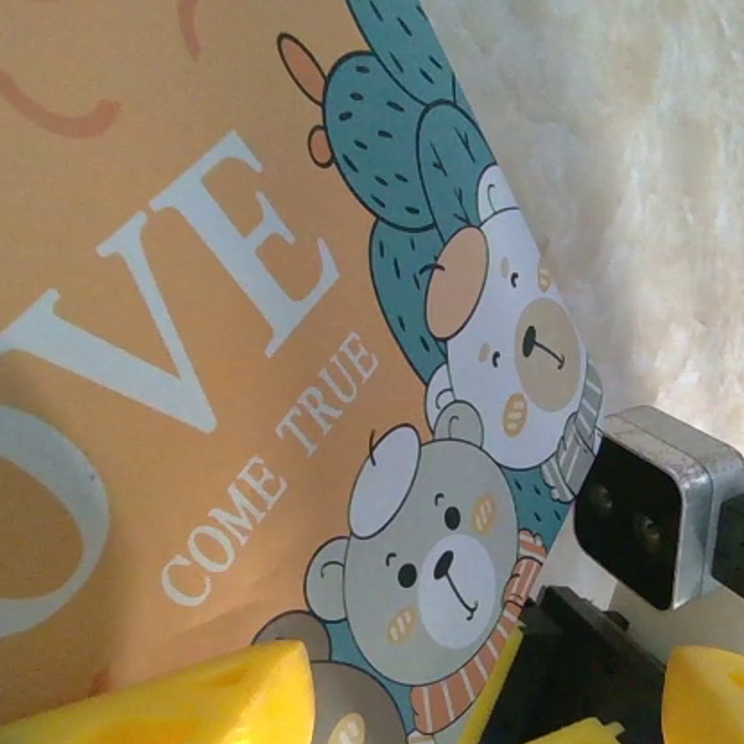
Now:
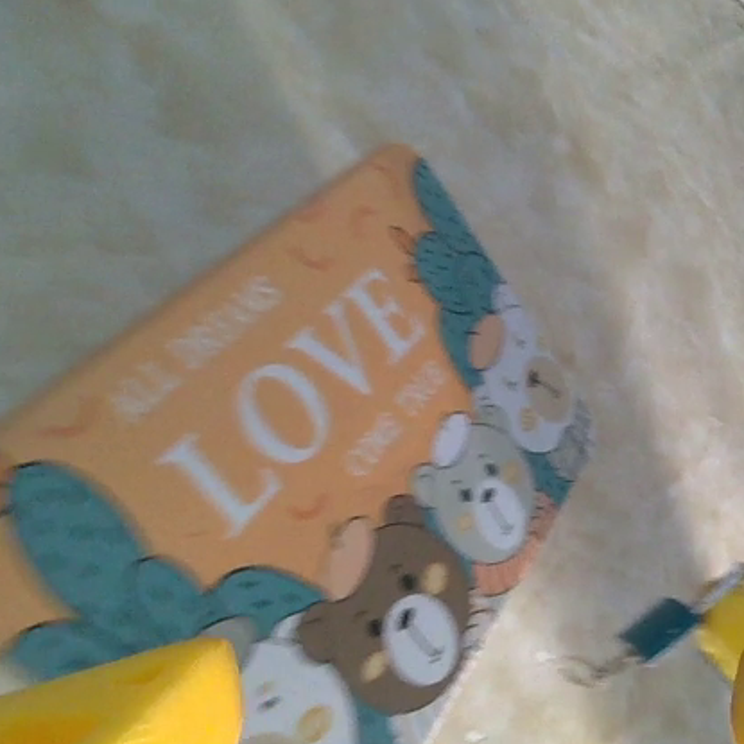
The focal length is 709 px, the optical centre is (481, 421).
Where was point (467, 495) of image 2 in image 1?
[409, 575]
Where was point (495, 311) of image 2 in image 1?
[478, 220]
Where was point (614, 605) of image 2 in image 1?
[568, 568]
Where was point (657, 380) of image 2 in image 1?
[644, 275]
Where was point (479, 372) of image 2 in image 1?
[443, 342]
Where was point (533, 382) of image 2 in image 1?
[529, 348]
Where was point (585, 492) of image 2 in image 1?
hidden
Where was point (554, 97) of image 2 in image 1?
out of view
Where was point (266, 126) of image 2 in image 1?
out of view
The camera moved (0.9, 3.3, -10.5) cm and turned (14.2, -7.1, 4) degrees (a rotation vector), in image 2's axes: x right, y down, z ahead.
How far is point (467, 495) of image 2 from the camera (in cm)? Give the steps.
Same point in image 1: (409, 575)
Lens distortion: small
With the camera's turn undone = (409, 575) rotated by (-14.2, 7.1, -4) degrees = (513, 775)
Shift in y = 775 - 495 = 280 px
Pixels from centre = 775 - 421 = 354 px
Depth = (focal length * move down - pixels from centre * move ahead) / shift = (709 * 3.3 - 354 * (-10.5)) / 280 = (2339.7 - (-3717)) / 280 = 6056.7 / 280 = 21.6 cm
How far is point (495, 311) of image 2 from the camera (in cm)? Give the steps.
Same point in image 1: (478, 220)
Lens distortion: small
With the camera's turn undone = (478, 220) rotated by (-14.2, 7.1, -4) degrees = (557, 398)
Shift in y = 398 - 311 = 87 px
Pixels from centre = 398 - 421 = -23 px
Depth = (focal length * move down - pixels from centre * move ahead) / shift = (709 * 3.3 - (-23) * (-10.5)) / 87 = (2339.7 - 241.5) / 87 = 2098.2 / 87 = 24.1 cm
